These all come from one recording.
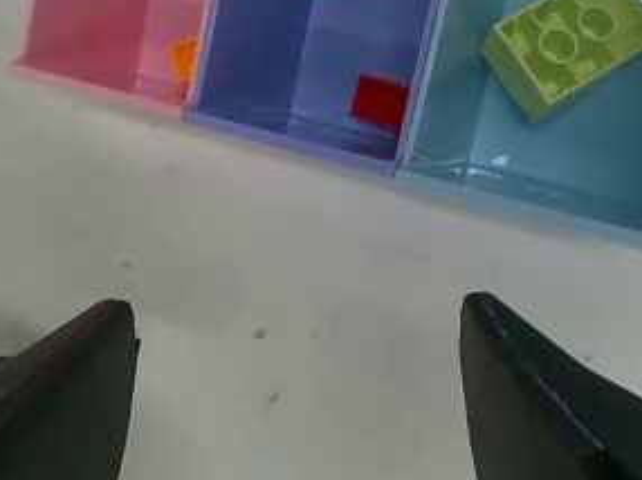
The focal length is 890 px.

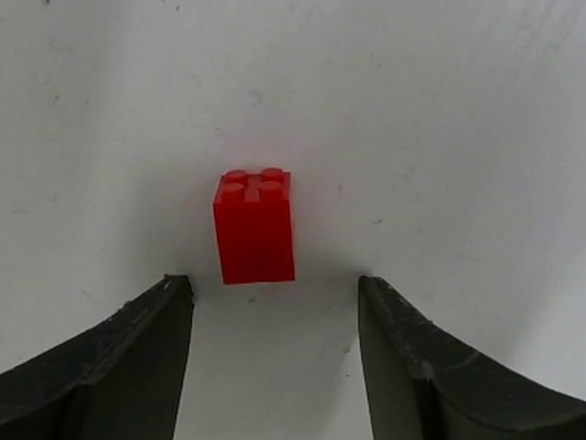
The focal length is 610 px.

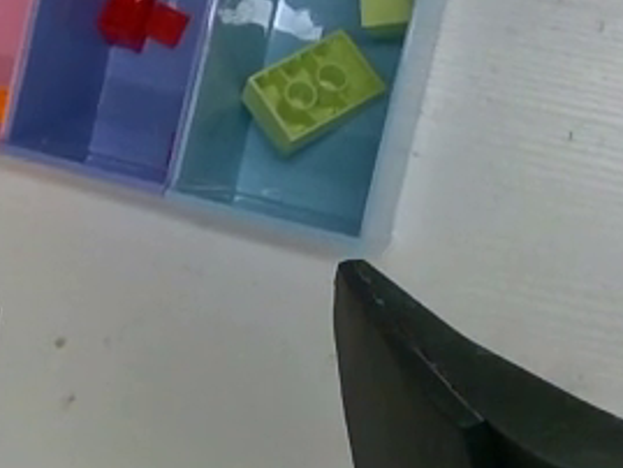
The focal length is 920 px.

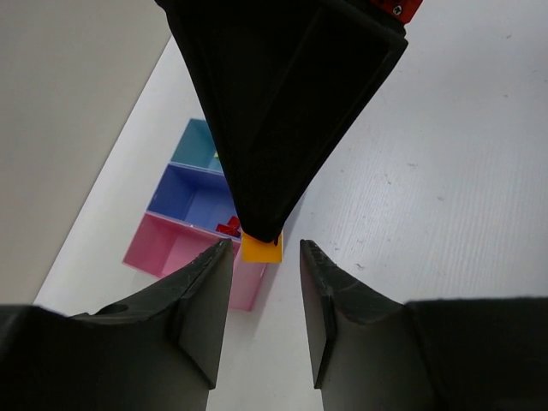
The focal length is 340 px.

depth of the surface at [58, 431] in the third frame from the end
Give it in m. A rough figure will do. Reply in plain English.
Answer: It's about 0.07 m away.
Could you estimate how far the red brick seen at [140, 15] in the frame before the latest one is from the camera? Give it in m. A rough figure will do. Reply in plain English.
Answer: Somewhere near 0.40 m.
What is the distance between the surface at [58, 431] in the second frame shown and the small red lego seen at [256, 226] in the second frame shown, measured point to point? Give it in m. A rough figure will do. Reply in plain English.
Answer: 0.06 m or so.
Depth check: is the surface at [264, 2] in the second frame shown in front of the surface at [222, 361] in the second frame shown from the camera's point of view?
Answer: Yes
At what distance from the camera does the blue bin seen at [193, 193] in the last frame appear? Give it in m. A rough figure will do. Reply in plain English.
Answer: The depth is 0.51 m.
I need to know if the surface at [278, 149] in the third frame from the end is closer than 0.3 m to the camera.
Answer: Yes
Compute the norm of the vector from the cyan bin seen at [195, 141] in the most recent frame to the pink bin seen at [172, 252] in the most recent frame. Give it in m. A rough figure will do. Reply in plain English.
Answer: Estimated: 0.17 m.
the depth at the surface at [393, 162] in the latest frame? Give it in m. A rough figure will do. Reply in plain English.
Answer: 0.42 m or so.
